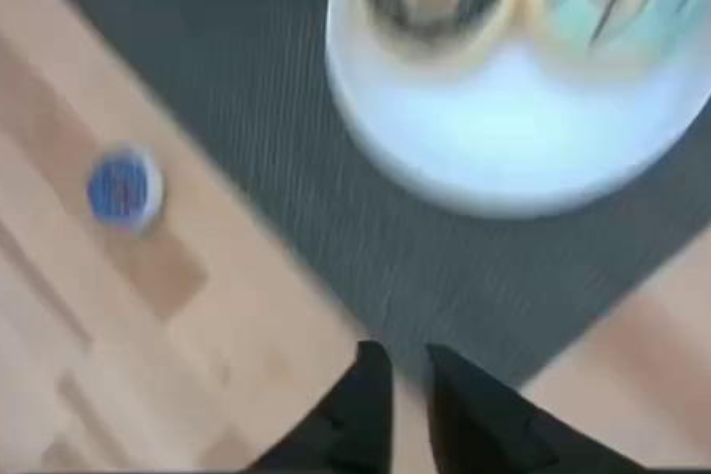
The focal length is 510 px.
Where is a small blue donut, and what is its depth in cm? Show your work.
Position in the image: (124, 188)
Edge pixels: (114, 226), (139, 149)
Apparent size = √((139 − 114)² + (226 − 149)²) = 81 px
Actual size ≈ 4.9 cm
Depth = focal length × actual size / apparent size = 510 × 4.9 / 81 = 30.9 cm
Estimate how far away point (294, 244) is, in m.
0.30
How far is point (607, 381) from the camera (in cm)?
26.5
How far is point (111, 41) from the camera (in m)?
0.33
